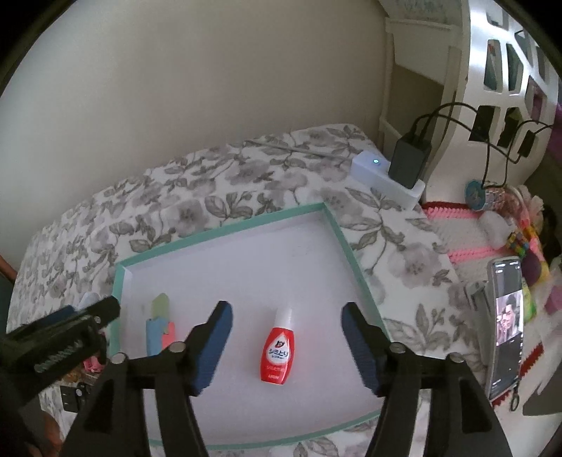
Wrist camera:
camera range to the surface at (x=296, y=213): 256 mm
nearer of the surface at (x=352, y=192) and the surface at (x=391, y=289): The surface at (x=391, y=289)
line length the surface at (x=229, y=197) to the surface at (x=352, y=192): 180 mm
the surface at (x=237, y=162) or the surface at (x=229, y=197) nearer camera: The surface at (x=229, y=197)
estimated 3D distance, the surface at (x=237, y=162) to the surface at (x=261, y=123): 141 mm
distance from the surface at (x=391, y=289) to the surface at (x=186, y=194): 340 mm
depth reading for the surface at (x=186, y=194): 337 mm
camera depth of the surface at (x=261, y=123): 425 mm
